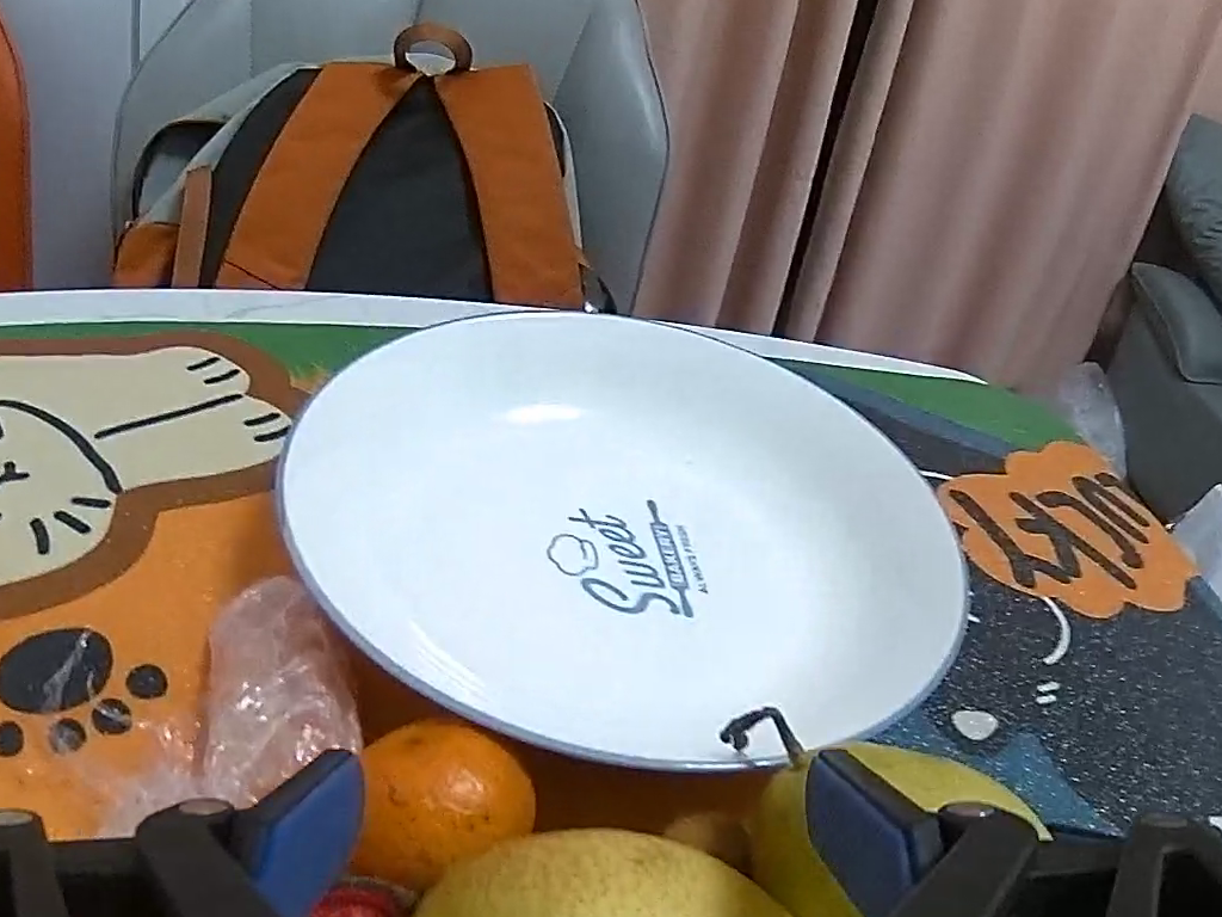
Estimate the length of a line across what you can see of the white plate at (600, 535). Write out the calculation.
Real size ≈ 19.6 cm
Edge pixels: (290, 437), (957, 644)
Size in pixels = √((957 - 290)² + (644 - 437)²) = 698 px
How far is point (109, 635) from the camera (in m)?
0.229
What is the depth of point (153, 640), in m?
0.231
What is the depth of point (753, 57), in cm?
128.1
